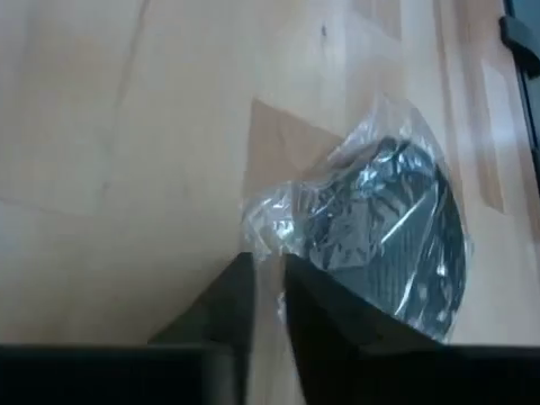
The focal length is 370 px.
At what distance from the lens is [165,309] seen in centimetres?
8.7

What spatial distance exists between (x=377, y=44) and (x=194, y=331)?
15.2 cm

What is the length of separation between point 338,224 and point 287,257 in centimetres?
3.0

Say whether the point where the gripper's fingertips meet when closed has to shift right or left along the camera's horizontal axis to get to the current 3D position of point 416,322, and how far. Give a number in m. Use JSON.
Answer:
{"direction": "right", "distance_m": 0.054}

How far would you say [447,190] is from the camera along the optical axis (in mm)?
170

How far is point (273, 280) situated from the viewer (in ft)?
0.353

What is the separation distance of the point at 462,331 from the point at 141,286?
0.452ft

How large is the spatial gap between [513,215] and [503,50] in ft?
0.383

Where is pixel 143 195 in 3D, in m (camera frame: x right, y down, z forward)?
(-0.032, -0.002, 0.090)

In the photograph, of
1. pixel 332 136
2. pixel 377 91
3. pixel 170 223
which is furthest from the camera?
pixel 377 91

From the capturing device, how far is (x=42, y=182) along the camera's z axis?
0.076 m

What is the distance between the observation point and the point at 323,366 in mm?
73

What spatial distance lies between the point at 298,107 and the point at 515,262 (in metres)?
0.153

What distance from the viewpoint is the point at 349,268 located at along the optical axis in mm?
125

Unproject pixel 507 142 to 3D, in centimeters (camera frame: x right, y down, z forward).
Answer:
(13.9, -3.5, 22.5)

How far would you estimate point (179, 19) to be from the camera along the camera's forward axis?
108 millimetres

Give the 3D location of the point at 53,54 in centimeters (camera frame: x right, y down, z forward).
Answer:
(-5.2, -3.5, 8.3)

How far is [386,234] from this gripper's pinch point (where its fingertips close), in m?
0.051

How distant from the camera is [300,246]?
11.6 cm

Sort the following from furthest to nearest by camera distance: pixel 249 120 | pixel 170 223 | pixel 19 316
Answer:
pixel 249 120
pixel 170 223
pixel 19 316

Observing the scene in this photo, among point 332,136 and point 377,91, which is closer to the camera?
point 332,136

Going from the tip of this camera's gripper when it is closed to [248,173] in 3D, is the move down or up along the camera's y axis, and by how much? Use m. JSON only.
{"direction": "up", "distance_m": 0.029}

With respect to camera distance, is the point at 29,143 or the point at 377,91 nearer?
the point at 29,143

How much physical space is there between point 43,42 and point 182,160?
43 mm

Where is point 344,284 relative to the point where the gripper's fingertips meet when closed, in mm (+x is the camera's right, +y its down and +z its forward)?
(24, 7, 13)

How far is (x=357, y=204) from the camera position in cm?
13.3

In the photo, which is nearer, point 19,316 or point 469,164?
point 19,316
